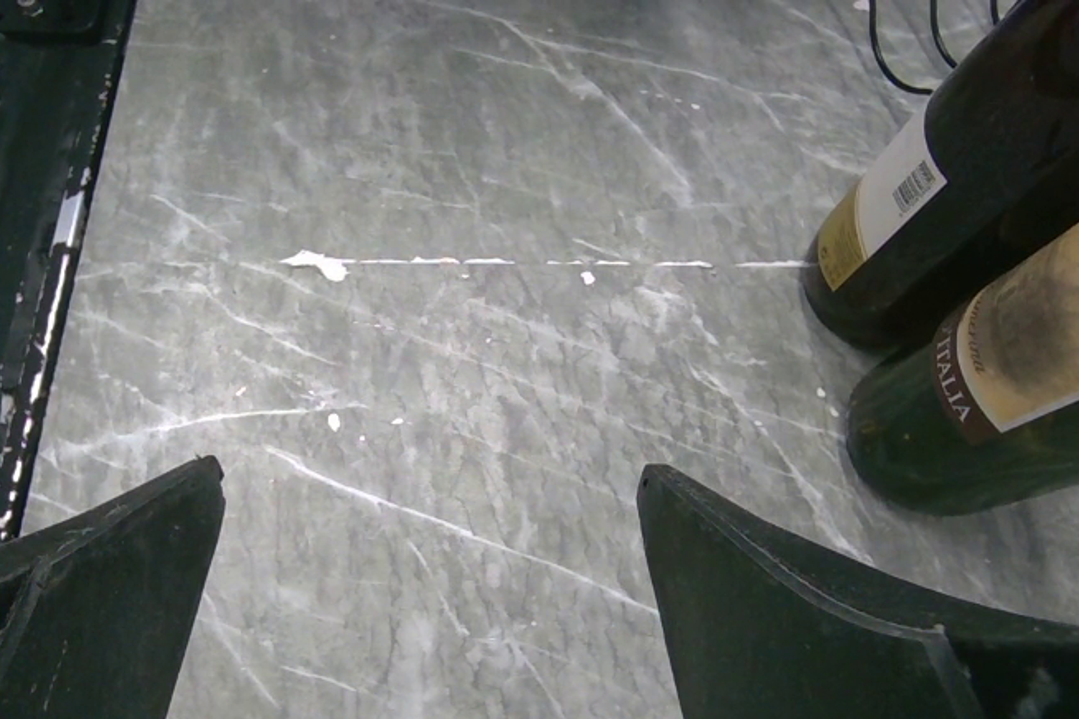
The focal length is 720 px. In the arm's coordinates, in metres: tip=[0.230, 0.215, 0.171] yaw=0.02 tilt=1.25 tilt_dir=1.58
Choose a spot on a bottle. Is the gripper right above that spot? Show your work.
Bottle: pixel (992, 419)
Where the gripper would land: (435, 581)
Error right in the picture ≈ 0.188 m
Error up in the picture ≈ 0.041 m
Picture right, in the arm's axes = (cos(yaw), sin(yaw)) = (cos(0.02), sin(0.02)) = (1.000, 0.020)
Picture up, in the arm's axes = (-sin(yaw), cos(yaw)) = (-0.020, 1.000)
Move = error right × picture right + error up × picture up = 0.188 × (1.000, 0.020) + 0.041 × (-0.020, 1.000) = (0.187, 0.045) m
Goal = tip + move = (0.230, 0.215) + (0.187, 0.045) = (0.417, 0.260) m
Length of the move = √(0.187² + 0.045²) = 0.192 m
Lined up (within 0.02 m)? 0.192 ≥ 0.02, so no
